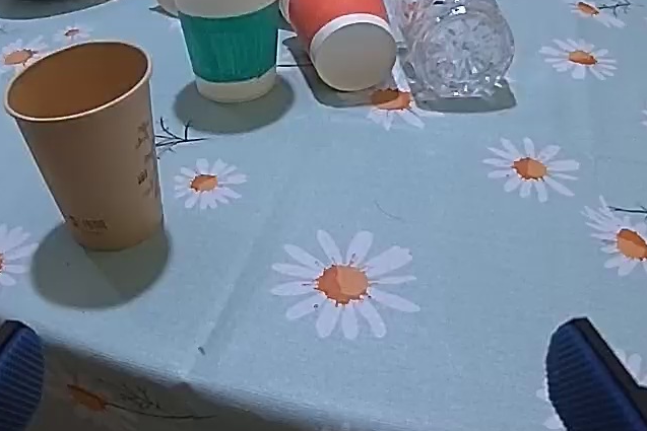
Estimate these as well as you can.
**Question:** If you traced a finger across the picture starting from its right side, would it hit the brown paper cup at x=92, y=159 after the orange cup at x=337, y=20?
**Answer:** yes

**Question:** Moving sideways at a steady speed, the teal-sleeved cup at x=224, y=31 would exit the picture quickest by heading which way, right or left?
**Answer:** left

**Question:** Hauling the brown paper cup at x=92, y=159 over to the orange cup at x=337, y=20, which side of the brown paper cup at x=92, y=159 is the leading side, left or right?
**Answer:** right

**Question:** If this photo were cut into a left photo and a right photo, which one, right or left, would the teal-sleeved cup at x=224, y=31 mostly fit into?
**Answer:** left

